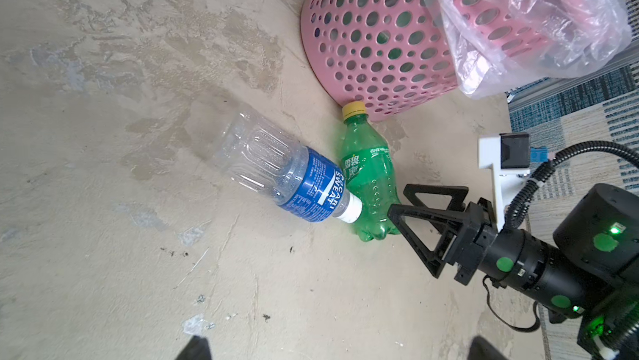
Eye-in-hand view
If the photo were read like a map with north at the top, which of the yellow cap located at x=353, y=107 or the green bottle located at x=368, y=168 would be further south? Answer: the green bottle
If the photo is cropped starting at the upper edge, would the yellow cap located at x=353, y=107 be removed before the green bottle located at x=368, y=168? Answer: yes
